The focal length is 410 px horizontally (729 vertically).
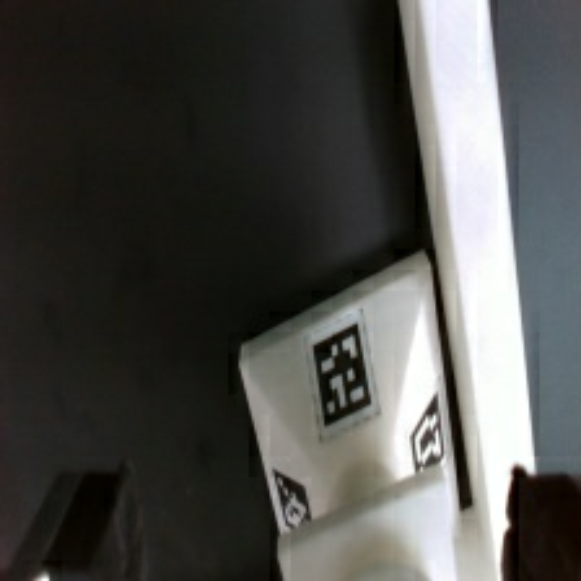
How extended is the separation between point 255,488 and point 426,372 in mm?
91

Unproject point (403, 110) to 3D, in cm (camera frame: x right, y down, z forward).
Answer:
(4.4, -4.0, 16.6)

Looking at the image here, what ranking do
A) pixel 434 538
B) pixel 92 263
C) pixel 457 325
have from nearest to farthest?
pixel 434 538 → pixel 457 325 → pixel 92 263

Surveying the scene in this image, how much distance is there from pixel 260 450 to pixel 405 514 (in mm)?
79

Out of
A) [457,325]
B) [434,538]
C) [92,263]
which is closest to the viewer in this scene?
[434,538]

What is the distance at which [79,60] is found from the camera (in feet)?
0.53

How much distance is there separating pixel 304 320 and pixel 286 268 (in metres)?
0.01

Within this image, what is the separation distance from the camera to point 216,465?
0.671 feet

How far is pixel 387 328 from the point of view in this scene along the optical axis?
17.3 cm

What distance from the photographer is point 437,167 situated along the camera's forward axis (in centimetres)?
14.9

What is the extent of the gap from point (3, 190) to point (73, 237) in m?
0.03

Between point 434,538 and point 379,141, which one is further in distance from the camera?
point 379,141

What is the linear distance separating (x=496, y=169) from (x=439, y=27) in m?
0.04

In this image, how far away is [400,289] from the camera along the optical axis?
17.2 cm

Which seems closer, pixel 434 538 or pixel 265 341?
pixel 434 538

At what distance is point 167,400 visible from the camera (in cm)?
19.6

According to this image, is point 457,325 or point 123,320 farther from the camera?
point 123,320

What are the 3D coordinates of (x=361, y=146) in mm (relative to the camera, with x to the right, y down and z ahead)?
(28, -33, 170)

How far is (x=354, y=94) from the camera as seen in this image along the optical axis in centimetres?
16.5

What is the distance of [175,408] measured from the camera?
197mm

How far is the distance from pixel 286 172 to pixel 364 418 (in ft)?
0.22

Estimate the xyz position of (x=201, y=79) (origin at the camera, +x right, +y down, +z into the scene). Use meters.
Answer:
(-0.037, -0.046, 0.163)

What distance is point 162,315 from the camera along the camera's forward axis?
186 mm
